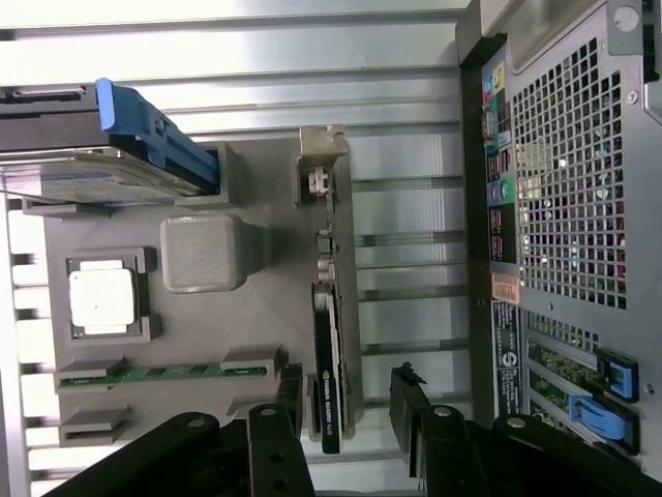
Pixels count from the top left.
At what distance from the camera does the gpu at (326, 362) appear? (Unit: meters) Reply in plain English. The gpu at (326, 362) is at a depth of 0.214 m.
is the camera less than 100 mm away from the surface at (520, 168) No
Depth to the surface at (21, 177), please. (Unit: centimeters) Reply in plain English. The surface at (21, 177) sits 16.6 cm from the camera.
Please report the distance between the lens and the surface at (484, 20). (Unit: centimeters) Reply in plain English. The surface at (484, 20) has a depth from the camera of 23.3 cm.
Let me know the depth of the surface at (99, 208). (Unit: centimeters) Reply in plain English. The surface at (99, 208) has a depth from the camera of 27.3 cm.
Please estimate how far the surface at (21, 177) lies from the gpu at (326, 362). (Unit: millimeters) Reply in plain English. Straight-line distance, the surface at (21, 177) to the gpu at (326, 362): 161 mm.
